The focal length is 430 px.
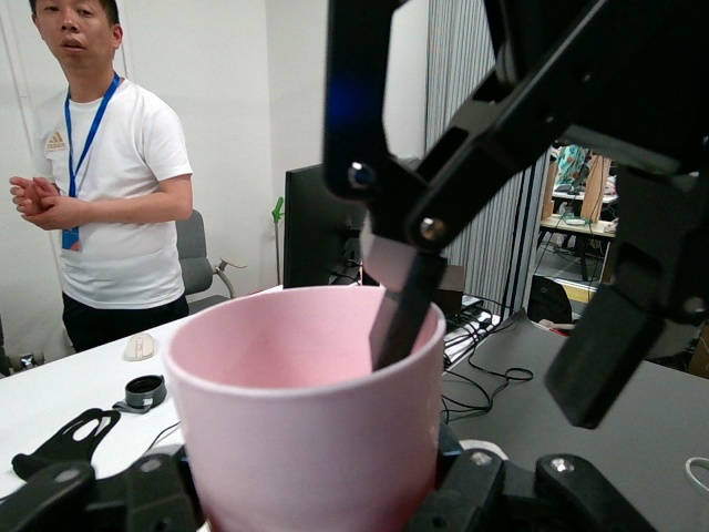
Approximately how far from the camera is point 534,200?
1.136 m

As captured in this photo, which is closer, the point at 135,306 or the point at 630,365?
the point at 630,365

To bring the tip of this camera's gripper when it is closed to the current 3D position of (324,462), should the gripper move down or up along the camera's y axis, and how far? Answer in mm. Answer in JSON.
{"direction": "up", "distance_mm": 24}

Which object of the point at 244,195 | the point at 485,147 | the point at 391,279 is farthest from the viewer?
the point at 244,195

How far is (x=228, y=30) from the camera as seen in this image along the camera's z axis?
226.9 centimetres

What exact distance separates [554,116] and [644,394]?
41.27 inches

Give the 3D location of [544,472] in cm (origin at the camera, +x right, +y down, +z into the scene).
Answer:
(4.6, 5.0, 10.6)

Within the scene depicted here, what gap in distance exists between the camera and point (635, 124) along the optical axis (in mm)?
103

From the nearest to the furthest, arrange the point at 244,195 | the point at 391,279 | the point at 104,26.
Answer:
the point at 391,279 < the point at 104,26 < the point at 244,195

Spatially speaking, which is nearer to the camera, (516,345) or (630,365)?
(630,365)

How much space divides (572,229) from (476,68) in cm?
104.5

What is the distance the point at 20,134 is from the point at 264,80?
125.6cm

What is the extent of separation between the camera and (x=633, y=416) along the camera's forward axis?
0.843 meters

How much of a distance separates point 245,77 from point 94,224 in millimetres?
1616

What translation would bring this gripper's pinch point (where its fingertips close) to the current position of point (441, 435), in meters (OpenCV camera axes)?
(0.036, -0.011, -0.032)

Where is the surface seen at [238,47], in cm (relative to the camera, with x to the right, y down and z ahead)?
(-65.3, -122.2, 233.0)

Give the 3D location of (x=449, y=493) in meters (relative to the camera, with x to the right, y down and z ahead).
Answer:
(0.019, 0.048, 0.091)

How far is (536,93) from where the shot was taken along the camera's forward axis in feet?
0.308

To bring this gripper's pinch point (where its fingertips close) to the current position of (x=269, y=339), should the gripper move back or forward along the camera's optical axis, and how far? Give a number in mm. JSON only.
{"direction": "back", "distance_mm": 25}

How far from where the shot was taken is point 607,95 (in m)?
0.099

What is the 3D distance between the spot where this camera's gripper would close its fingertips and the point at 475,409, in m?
0.759

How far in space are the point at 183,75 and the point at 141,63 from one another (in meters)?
0.207

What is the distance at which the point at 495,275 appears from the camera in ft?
4.617

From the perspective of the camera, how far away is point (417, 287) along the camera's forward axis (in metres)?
0.115

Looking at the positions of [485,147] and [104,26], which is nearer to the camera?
[485,147]

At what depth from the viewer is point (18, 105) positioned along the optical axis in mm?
1690

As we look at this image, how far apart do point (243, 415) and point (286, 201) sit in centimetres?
63.9
